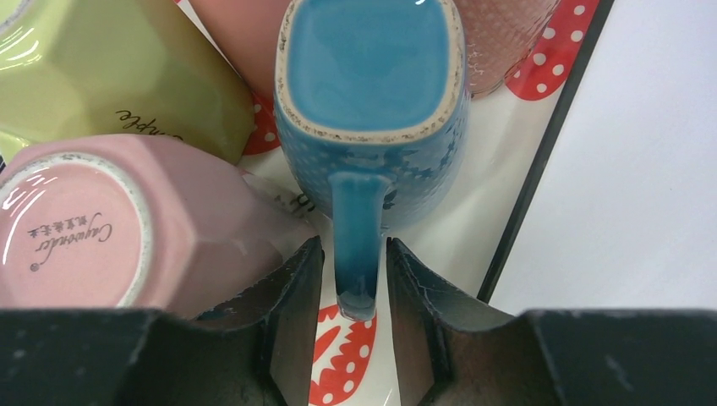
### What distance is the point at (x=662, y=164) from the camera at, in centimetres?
~19.1 centimetres.

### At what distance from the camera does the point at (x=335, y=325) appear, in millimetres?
~188 millimetres.

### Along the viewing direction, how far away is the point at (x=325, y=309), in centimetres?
~19.0 centimetres.

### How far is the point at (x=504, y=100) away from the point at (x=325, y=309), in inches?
~5.8 inches.

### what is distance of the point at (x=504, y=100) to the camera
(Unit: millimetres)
~198 millimetres.

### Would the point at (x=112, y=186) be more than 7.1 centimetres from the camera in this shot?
Yes.

